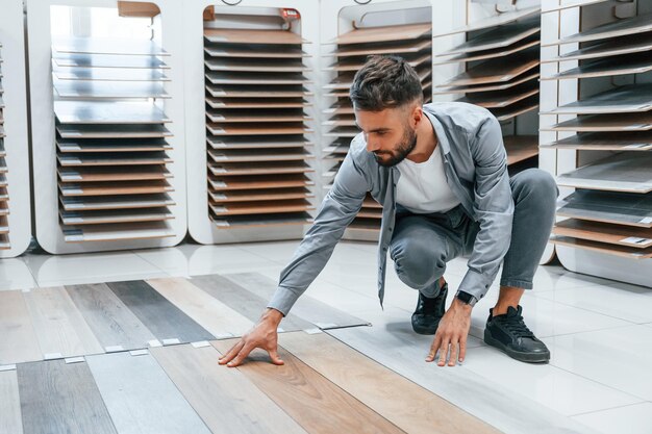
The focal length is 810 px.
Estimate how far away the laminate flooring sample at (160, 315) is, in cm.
262.7
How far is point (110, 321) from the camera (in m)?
2.57
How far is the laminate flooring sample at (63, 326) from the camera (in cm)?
248.8
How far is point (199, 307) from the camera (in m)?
2.71
